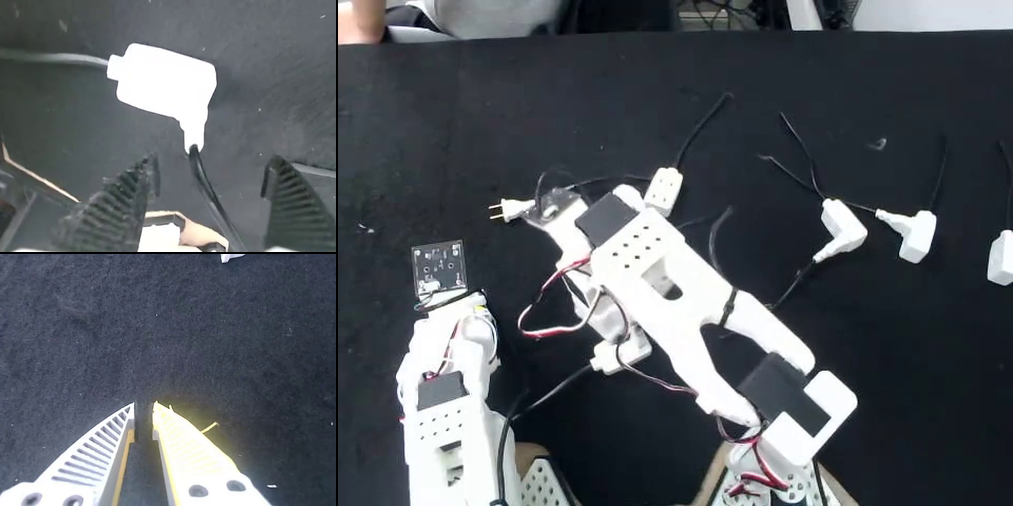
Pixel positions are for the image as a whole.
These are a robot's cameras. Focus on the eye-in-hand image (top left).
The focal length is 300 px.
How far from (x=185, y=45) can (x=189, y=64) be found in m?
0.011

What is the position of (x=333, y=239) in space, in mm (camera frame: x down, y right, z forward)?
(31, 46, 83)

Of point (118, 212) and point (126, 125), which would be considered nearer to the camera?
point (118, 212)

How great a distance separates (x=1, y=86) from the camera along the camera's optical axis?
188 mm

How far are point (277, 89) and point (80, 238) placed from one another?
132 millimetres

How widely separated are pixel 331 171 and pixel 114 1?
0.174 m

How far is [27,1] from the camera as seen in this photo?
0.156 metres

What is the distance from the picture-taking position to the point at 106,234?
0.289 ft

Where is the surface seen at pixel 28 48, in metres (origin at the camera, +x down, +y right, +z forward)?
(-0.043, -0.077, 0.172)

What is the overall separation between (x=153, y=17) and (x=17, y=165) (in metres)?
0.153

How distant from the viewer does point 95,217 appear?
9.4 centimetres

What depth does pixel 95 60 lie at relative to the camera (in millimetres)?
171

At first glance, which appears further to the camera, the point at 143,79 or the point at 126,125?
the point at 126,125

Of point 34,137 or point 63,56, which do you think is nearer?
point 63,56

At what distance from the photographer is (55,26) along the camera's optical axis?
0.534 feet

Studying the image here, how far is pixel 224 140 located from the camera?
7.77 inches

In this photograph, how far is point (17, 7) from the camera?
0.520 ft
